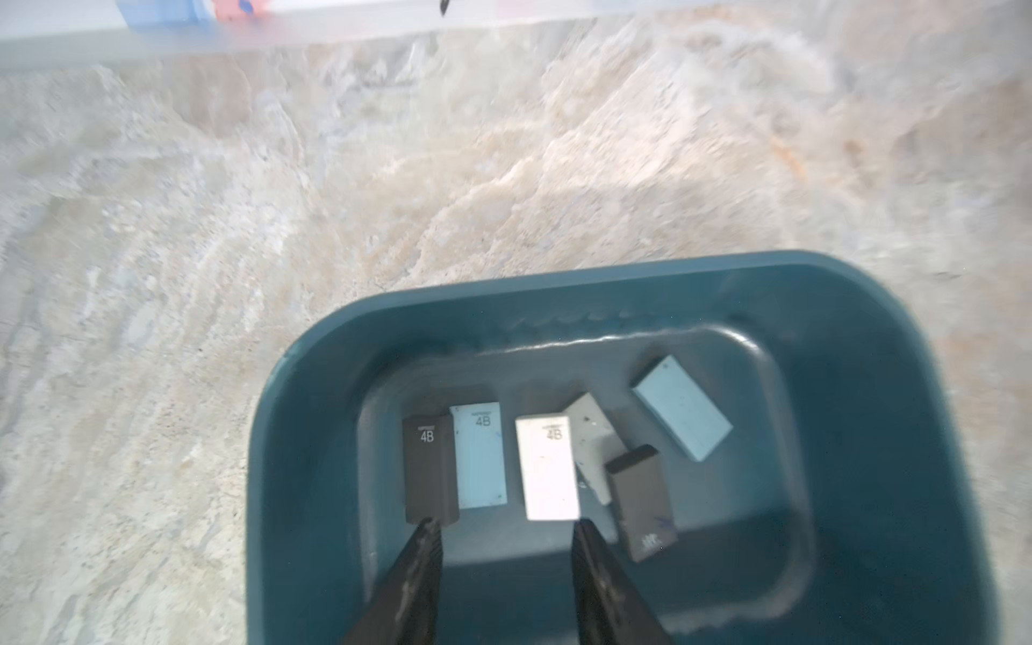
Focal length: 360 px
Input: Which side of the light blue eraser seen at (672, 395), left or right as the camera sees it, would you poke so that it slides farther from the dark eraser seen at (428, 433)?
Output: Left
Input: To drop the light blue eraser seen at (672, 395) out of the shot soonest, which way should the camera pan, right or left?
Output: Left
